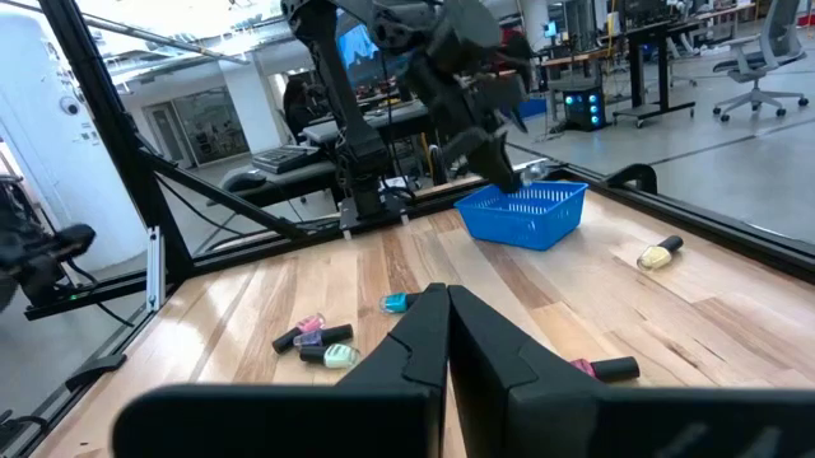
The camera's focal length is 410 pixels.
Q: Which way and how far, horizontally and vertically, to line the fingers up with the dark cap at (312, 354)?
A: 0.108 m to the left, 0.206 m down
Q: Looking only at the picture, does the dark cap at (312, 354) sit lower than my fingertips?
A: yes
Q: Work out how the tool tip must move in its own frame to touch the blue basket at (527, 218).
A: 0.133 m to the right, 0.107 m down, 0.379 m forward
